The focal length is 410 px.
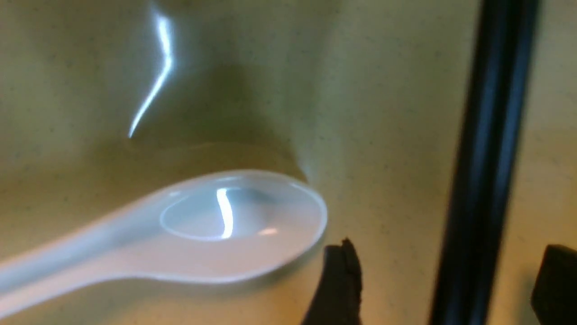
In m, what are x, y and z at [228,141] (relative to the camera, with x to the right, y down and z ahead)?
(-0.026, -0.011, 0.157)

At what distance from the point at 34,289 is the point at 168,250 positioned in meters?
0.046

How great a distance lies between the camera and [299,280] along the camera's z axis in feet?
0.568

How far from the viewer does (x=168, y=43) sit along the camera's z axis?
14.4 centimetres

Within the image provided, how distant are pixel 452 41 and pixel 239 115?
8.4cm

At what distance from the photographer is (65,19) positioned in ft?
0.442

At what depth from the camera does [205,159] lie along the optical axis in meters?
0.156

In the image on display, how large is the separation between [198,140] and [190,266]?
4.8 cm

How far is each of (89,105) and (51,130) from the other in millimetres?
15

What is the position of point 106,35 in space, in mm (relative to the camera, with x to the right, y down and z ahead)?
(-64, -46, 139)

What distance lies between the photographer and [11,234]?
0.471ft

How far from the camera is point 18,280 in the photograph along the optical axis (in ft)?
0.460

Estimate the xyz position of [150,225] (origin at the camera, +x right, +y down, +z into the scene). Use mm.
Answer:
(-53, 20, 150)

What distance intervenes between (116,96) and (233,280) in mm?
83

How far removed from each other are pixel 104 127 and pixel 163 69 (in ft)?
0.097

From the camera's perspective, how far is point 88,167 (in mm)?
148

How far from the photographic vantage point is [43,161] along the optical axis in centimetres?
14.4

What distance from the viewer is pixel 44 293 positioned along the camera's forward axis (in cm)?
14.5
